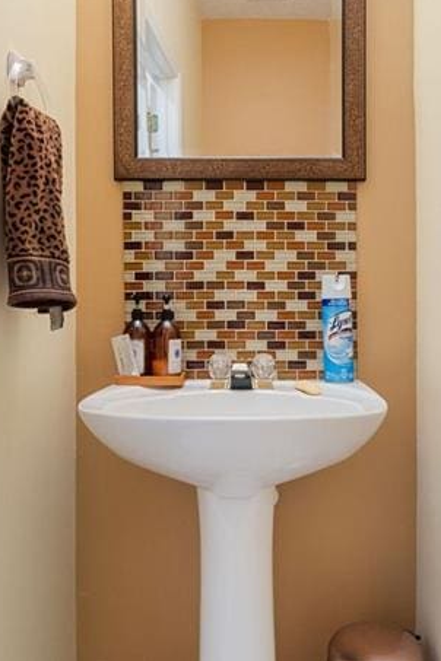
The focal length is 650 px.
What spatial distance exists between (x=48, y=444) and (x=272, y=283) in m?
0.62

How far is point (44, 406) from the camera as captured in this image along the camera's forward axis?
1.39 metres

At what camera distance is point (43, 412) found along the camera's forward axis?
138 centimetres

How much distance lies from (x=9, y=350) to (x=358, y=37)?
1062 mm

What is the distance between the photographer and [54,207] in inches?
45.7

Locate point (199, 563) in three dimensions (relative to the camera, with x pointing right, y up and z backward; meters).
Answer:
(-0.05, -0.55, -1.61)

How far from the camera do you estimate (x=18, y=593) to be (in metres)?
1.26

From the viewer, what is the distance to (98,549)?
1620 mm

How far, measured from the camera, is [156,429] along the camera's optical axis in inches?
43.5

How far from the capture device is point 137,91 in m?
1.53

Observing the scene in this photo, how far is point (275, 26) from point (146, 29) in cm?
31

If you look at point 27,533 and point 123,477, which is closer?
point 27,533

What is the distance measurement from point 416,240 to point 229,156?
485mm

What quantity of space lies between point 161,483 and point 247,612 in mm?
407

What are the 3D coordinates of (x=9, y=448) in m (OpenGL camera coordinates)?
(-0.38, -0.21, -1.21)

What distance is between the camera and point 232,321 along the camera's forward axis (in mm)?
1553

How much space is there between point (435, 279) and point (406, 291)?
0.18m

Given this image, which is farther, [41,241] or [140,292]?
[140,292]

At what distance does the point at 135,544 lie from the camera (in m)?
1.62

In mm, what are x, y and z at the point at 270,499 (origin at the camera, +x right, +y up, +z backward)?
(100, -330, -1311)

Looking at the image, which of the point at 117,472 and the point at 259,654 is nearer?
the point at 259,654
